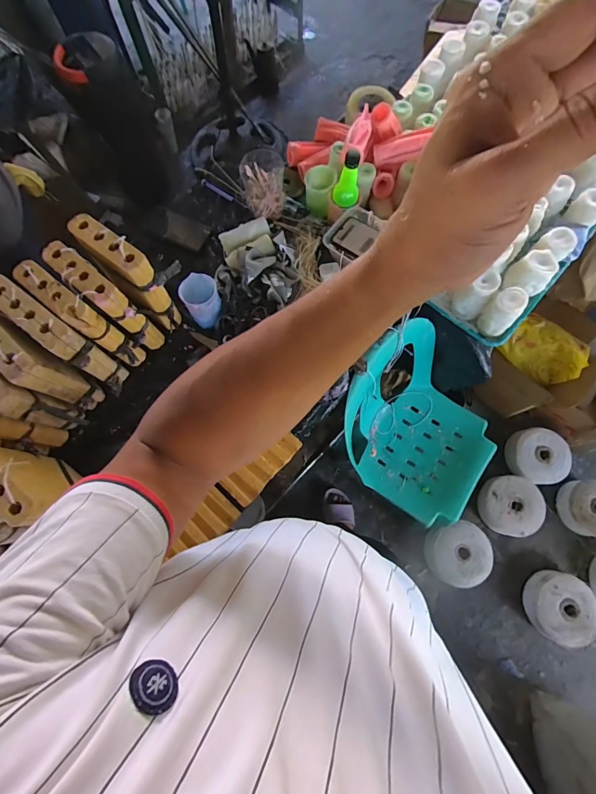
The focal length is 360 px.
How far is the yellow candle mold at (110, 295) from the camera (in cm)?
69.7
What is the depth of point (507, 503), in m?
1.30
